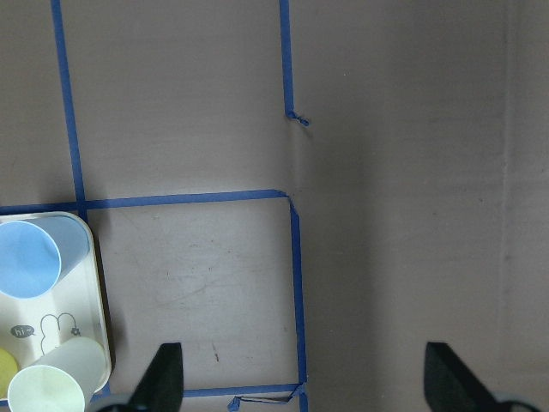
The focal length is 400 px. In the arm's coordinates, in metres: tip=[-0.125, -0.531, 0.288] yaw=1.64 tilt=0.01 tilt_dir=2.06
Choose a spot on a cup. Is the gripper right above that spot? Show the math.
Cup: at (40, 248)
Where the gripper would land: (286, 230)
Gap right in the picture ~ -0.276 m
Gap up in the picture ~ -0.012 m
Picture right, in the arm's axes = (cos(yaw), sin(yaw)) = (cos(1.64), sin(1.64)) = (-0.069, 0.998)
Picture up, in the arm's axes = (-sin(yaw), cos(yaw)) = (-0.998, -0.069)
Move = gap right * picture right + gap up * picture up = -0.276 * (-0.069, 0.998) + (-0.012) * (-0.998, -0.069) = (0.031, -0.275) m
Target = tip + move = (-0.125, -0.531) + (0.031, -0.275) = (-0.094, -0.806) m
Length of the move = sqrt(0.031**2 + (-0.275)**2) = 0.277 m
Lined up (within 0.02 m)? 0.277 >= 0.02, so no
